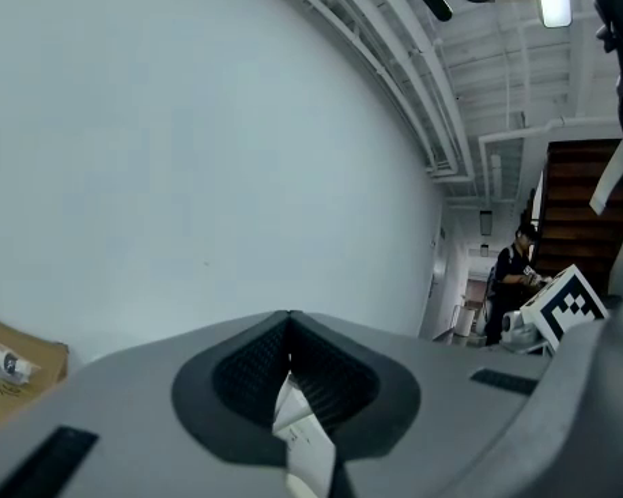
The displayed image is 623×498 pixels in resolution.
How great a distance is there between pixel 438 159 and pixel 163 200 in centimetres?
292.8

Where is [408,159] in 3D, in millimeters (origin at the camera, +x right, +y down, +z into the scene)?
(1001, -856, 1867)

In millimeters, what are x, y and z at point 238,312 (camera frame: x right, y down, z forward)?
(-279, 256, 775)

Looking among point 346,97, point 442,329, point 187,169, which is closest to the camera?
point 187,169

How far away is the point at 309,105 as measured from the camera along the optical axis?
900 millimetres

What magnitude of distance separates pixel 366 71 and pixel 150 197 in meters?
1.779

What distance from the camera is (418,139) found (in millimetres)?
2057

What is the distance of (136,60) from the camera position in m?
0.344

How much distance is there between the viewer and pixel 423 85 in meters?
1.202

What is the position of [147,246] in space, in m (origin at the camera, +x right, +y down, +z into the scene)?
(-0.498, 0.011, 0.516)

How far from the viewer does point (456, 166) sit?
7.064ft

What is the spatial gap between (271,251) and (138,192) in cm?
54.2

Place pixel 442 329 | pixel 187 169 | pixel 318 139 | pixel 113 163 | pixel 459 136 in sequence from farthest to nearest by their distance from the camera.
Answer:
pixel 442 329 → pixel 459 136 → pixel 318 139 → pixel 187 169 → pixel 113 163

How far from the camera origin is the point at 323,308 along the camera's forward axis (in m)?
1.128

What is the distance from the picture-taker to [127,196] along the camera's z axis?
0.448 m

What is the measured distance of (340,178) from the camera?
111.8 cm

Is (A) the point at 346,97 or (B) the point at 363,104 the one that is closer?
(A) the point at 346,97

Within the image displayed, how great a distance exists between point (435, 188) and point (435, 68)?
1936 mm

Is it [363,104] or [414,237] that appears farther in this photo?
[414,237]

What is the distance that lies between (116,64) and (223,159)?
20.19 inches

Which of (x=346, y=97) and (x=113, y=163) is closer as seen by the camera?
(x=113, y=163)

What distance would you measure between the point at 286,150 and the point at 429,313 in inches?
123.26

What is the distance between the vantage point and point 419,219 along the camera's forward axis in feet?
7.039
